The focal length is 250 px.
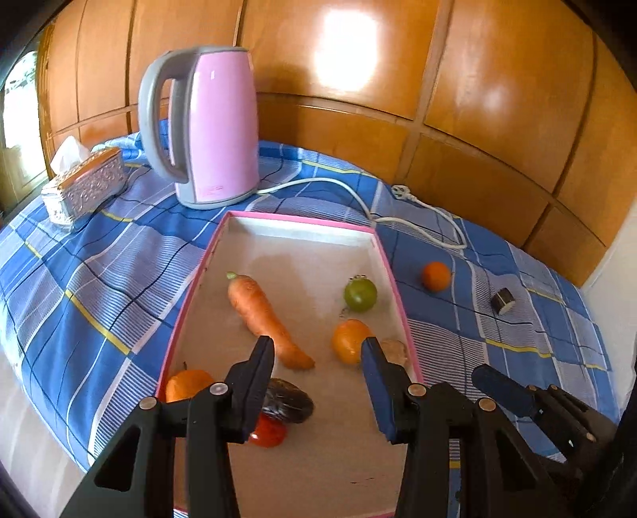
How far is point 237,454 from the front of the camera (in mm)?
129

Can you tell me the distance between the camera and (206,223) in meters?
0.302

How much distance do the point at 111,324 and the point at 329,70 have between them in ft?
1.669

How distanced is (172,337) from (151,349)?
4.6cm

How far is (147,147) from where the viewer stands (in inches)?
8.00

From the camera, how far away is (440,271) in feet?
0.887

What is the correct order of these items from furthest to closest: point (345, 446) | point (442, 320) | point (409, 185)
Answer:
point (409, 185) → point (442, 320) → point (345, 446)

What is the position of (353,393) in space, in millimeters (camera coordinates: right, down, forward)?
(30, 92, 179)

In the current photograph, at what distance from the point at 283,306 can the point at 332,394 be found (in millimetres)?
93

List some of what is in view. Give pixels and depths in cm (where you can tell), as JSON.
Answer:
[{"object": "blue checked cloth", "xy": [100, 279]}, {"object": "dark rough fruit", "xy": [289, 405], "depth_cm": 13.2}, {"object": "glossy pink kettle", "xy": [211, 128], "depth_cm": 24.8}, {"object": "silver embossed tissue box", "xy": [82, 187]}, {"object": "tapered carrot", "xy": [265, 319], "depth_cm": 18.5}, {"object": "smooth green fruit", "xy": [360, 294], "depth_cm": 22.3}]

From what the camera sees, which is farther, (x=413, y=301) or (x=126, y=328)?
(x=413, y=301)

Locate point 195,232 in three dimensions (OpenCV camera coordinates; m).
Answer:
(-0.157, -0.059, 0.288)

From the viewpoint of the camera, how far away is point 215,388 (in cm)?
7.6

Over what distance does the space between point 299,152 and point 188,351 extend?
1.358 ft

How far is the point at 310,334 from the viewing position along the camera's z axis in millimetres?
212

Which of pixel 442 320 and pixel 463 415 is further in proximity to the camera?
pixel 442 320

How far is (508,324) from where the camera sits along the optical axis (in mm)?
269

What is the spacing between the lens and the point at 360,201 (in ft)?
1.327
